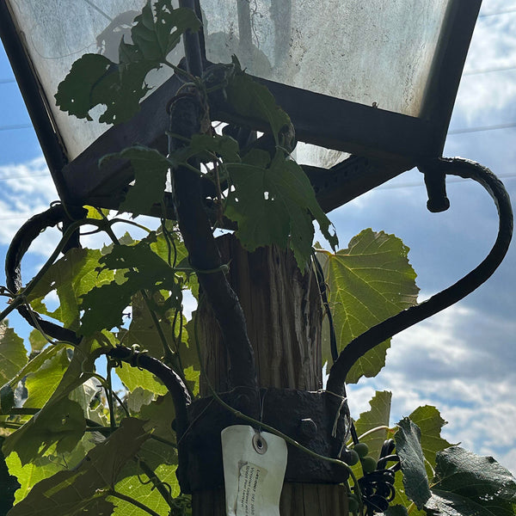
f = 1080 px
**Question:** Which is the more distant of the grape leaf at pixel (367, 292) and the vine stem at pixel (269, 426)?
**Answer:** The grape leaf.

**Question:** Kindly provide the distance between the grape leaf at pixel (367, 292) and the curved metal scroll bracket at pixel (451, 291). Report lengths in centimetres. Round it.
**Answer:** Approx. 19 centimetres.

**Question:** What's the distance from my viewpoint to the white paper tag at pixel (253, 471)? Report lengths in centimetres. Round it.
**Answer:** Approx. 92 centimetres.

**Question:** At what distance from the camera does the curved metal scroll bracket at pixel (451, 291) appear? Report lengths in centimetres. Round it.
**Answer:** Approx. 104 centimetres.

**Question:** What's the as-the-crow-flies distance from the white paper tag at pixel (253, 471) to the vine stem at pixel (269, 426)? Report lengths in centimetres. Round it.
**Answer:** Approx. 4 centimetres.

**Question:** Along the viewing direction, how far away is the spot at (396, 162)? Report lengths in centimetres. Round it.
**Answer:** Approx. 110 centimetres.

